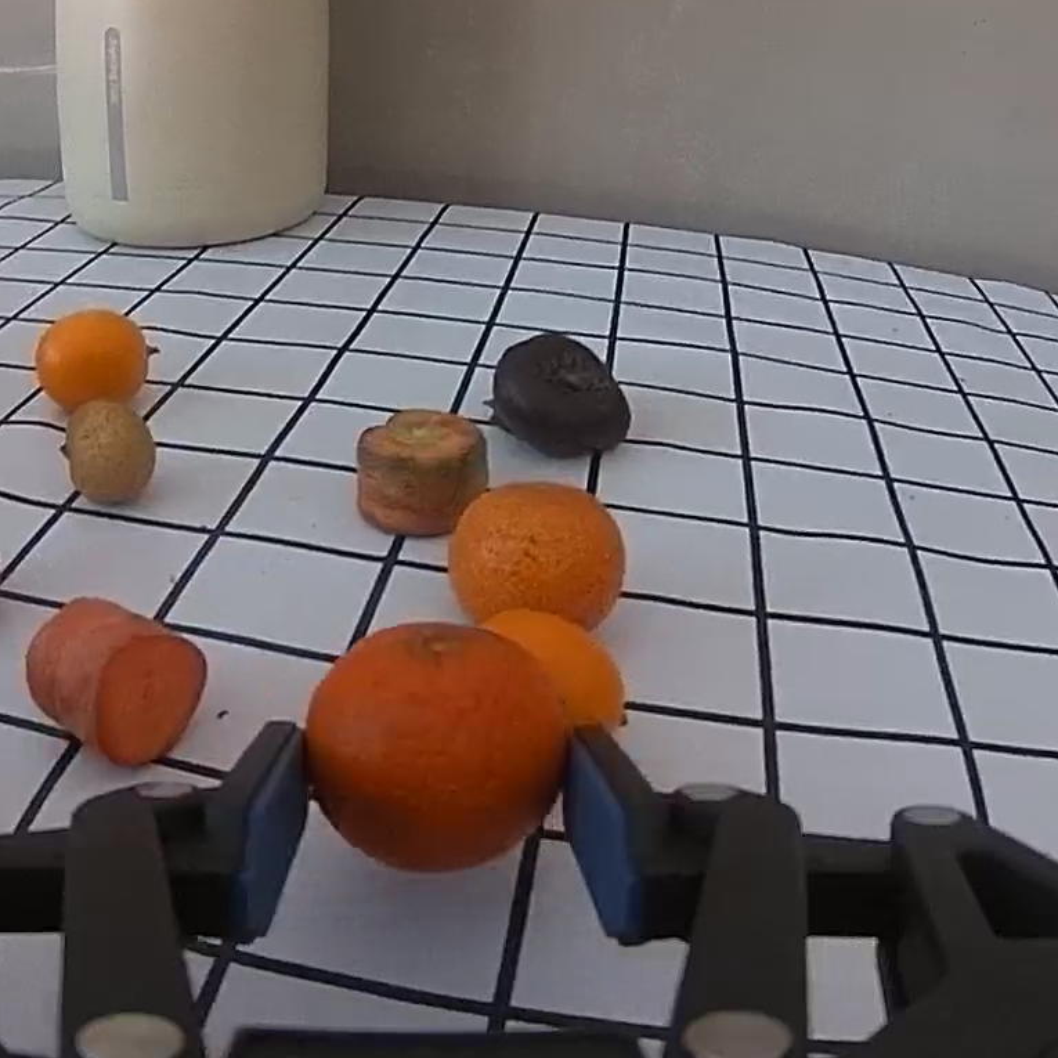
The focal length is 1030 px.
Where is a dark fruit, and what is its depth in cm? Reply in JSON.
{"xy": [559, 397], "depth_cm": 30.5}
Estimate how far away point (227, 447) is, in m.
0.313
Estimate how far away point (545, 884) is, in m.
0.180
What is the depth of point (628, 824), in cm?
10.3
